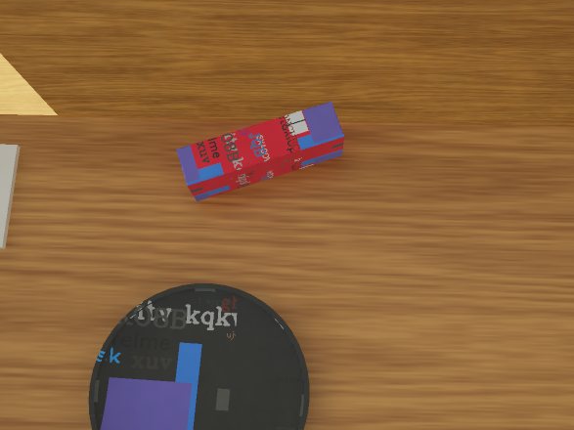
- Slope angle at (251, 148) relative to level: 0°
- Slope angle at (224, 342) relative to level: 0°
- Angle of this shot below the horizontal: 75°
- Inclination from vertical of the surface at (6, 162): 90°
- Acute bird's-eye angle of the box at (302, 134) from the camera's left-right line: 18°
